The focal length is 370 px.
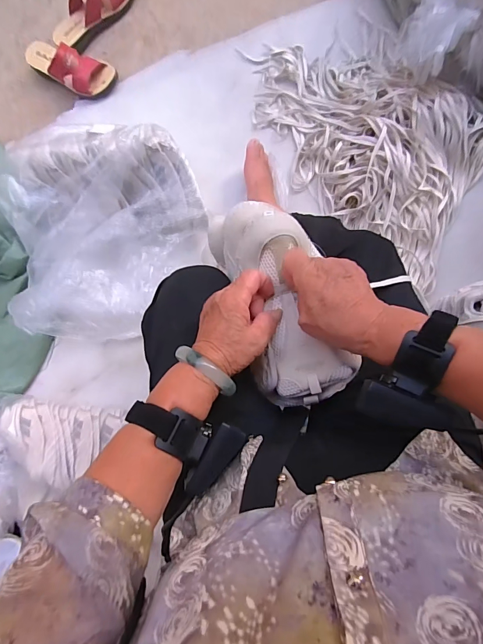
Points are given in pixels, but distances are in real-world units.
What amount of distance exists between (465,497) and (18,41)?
4.317 feet

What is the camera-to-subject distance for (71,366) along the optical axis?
883 mm

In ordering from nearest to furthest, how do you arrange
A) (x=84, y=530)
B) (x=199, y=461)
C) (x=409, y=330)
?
1. (x=84, y=530)
2. (x=409, y=330)
3. (x=199, y=461)

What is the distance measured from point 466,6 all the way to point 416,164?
0.864 ft

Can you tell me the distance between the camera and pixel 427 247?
759 millimetres

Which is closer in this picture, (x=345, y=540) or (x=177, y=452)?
(x=345, y=540)

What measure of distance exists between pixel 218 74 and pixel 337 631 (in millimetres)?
1027

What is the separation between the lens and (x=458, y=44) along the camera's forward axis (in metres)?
0.737

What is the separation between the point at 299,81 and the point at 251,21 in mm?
221

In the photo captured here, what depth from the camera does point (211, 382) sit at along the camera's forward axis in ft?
1.053

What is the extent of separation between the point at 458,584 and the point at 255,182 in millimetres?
739

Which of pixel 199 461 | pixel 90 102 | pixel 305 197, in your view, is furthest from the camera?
pixel 90 102

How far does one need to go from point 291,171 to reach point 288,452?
0.691 metres

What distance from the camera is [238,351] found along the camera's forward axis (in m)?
0.328

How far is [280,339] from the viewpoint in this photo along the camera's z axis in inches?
15.09

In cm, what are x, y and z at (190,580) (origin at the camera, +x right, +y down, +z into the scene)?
(-3.0, 15.2, 20.2)

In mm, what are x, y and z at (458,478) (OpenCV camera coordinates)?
(194, 140, 313)

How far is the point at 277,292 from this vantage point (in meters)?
0.392

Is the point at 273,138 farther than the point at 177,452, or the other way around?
the point at 273,138

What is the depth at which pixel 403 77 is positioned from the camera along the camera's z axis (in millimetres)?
798

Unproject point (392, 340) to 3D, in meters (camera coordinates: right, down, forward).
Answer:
(0.119, 0.016, 0.287)

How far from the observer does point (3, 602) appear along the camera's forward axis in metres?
0.210

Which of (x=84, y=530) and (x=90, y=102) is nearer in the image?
(x=84, y=530)
